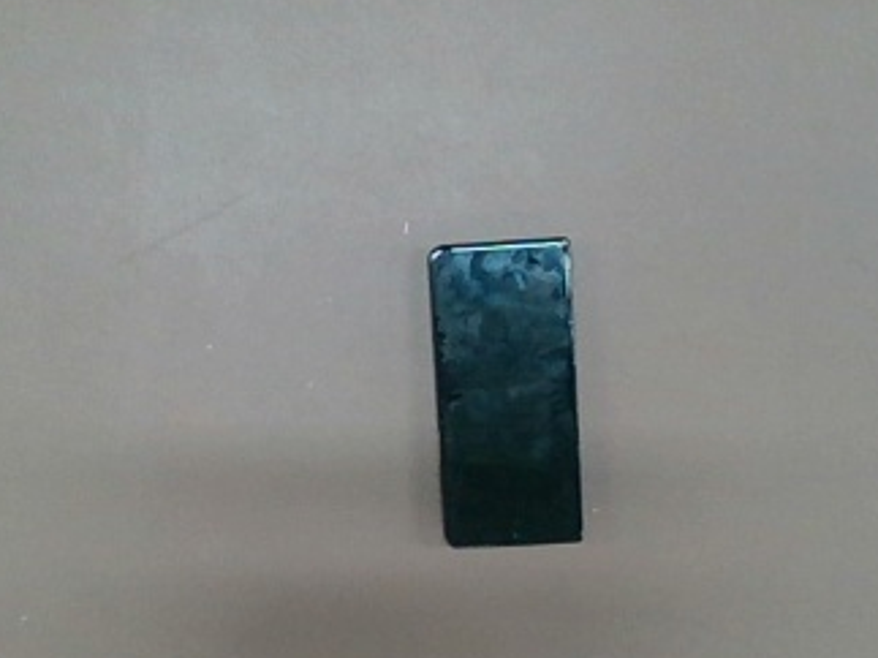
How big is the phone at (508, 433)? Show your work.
True span ≈ 15.6 cm
Edges: (498, 244), (514, 546)
Span in the image = √((514 − 498)² + (546 − 244)²) = 302 px
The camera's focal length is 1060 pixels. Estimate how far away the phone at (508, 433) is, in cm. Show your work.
Depth = focal length × true span ÷ span in the image = 1060 × 15.6 ÷ 302 = 54.8 cm
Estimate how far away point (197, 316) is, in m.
0.542
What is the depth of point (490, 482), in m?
0.546
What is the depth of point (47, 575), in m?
0.557
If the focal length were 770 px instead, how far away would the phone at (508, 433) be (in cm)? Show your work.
Depth = focal length × true span ÷ span in the image = 770 × 15.6 ÷ 302 = 39.8 cm
